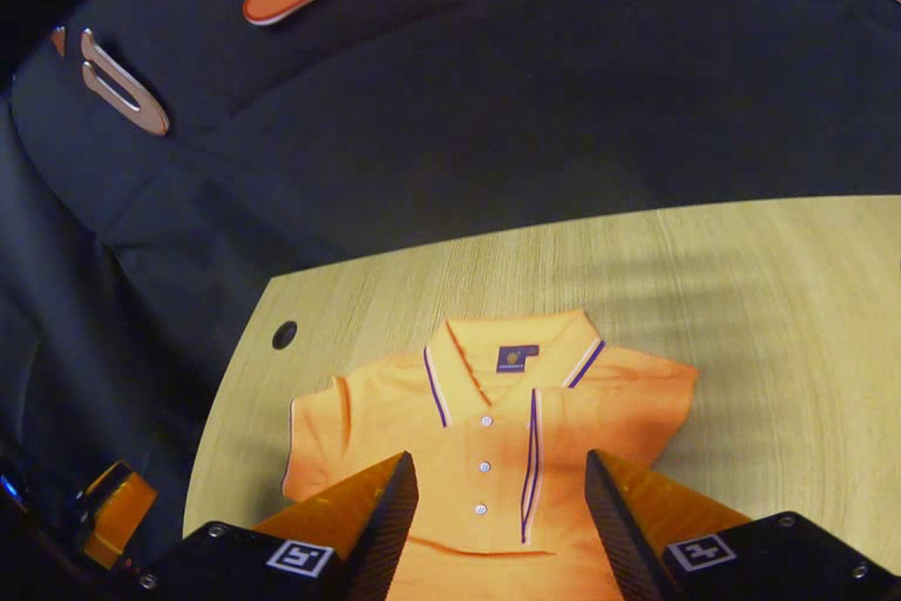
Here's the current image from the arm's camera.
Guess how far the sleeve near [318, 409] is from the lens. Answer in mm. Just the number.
380
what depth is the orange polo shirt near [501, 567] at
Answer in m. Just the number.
0.218
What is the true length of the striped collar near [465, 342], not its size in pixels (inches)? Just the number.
6.5
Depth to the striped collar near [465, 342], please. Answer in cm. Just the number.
37.1
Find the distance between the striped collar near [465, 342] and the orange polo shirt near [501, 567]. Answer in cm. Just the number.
24.0
